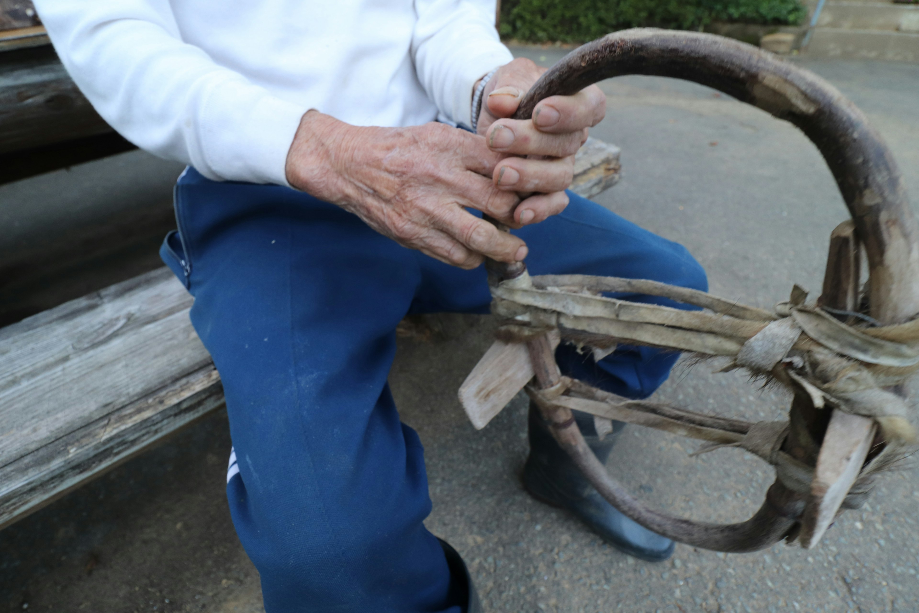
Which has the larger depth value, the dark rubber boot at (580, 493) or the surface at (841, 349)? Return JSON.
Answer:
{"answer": "dark rubber boot at (580, 493)"}
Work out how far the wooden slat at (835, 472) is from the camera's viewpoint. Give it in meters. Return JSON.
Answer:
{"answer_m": 0.356}
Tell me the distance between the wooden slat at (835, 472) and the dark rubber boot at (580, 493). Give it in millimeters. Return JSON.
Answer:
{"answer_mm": 382}
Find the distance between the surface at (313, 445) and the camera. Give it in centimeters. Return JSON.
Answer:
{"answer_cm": 44.4}
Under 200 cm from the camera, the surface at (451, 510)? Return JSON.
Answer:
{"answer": true}
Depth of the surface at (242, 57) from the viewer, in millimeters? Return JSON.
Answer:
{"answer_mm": 554}
